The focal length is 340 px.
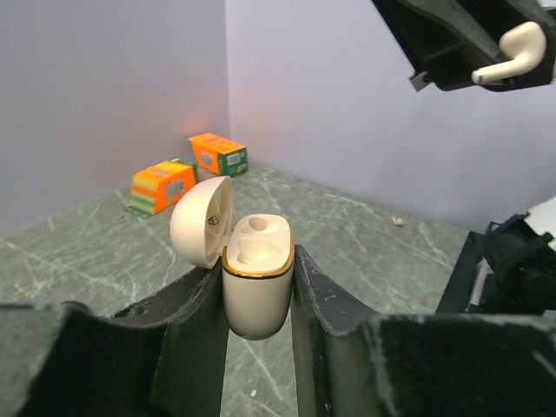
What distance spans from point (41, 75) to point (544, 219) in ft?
2.615

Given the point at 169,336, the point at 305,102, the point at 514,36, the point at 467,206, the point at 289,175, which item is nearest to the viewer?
the point at 169,336

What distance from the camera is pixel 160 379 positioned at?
0.193ft

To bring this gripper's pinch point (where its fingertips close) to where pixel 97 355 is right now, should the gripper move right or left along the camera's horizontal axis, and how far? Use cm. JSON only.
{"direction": "left", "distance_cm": 1.7}

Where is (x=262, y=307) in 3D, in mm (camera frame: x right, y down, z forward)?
(-4, 29, 100)

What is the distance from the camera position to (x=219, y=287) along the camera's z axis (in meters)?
0.108

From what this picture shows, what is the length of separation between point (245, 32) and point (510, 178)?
67.9 centimetres

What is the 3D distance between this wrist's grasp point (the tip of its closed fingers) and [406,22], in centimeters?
17.0

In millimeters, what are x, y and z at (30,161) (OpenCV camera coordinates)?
(-465, -94, 636)

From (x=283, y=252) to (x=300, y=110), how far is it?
30.76 inches

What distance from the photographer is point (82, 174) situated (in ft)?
2.375

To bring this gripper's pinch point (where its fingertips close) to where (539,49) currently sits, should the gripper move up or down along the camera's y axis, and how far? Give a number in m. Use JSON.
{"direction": "up", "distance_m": 0.083}

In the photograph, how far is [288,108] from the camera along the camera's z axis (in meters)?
0.860

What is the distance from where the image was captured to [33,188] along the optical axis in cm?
65.4

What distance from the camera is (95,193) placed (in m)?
0.762

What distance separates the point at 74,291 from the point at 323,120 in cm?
61.9

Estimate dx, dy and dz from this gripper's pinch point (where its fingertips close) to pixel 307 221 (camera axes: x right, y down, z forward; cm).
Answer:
(6.8, 0.5, 53.8)

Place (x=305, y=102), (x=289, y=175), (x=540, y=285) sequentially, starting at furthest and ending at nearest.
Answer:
(x=289, y=175) → (x=305, y=102) → (x=540, y=285)

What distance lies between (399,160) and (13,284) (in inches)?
29.39

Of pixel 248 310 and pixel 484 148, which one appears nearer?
pixel 248 310

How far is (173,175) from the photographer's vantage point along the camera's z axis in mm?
717

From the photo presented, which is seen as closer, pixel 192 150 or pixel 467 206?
pixel 467 206

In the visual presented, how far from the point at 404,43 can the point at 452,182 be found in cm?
55.1

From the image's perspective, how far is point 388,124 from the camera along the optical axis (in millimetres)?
728

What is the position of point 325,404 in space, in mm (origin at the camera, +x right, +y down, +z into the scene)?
(9, 36, 63)

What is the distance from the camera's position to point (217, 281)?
0.348 feet

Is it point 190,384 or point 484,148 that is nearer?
point 190,384
